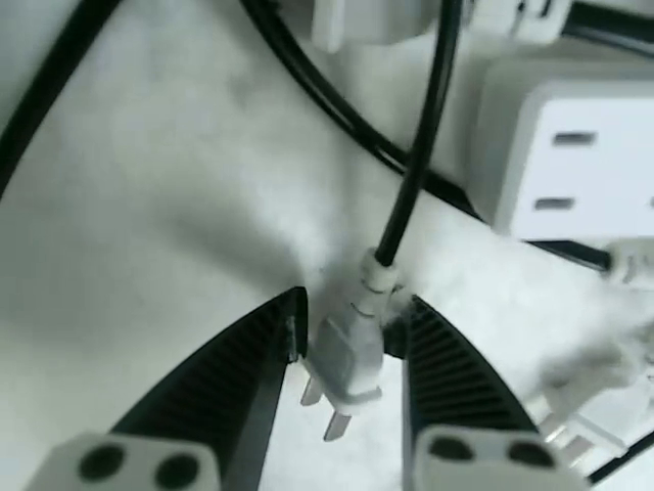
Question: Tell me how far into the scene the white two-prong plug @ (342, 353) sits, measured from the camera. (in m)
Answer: The z-distance from the camera to the white two-prong plug @ (342, 353) is 0.110 meters.

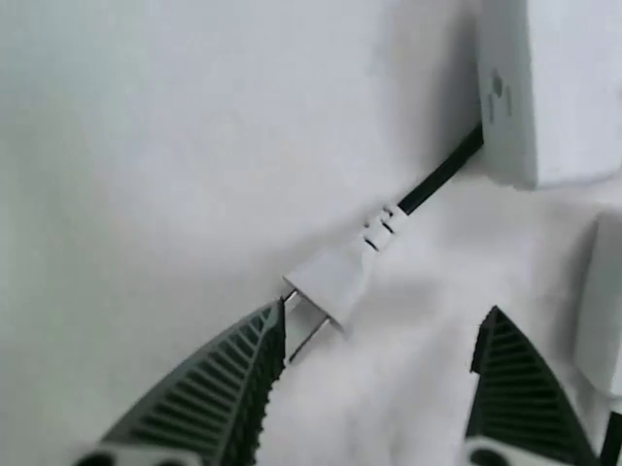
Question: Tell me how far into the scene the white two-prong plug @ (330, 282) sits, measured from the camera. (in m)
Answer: The z-distance from the camera to the white two-prong plug @ (330, 282) is 0.131 meters.

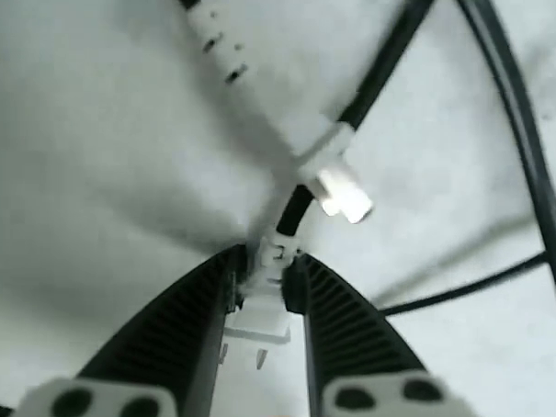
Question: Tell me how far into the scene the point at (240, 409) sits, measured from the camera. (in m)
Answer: The z-distance from the camera to the point at (240, 409) is 0.163 meters.

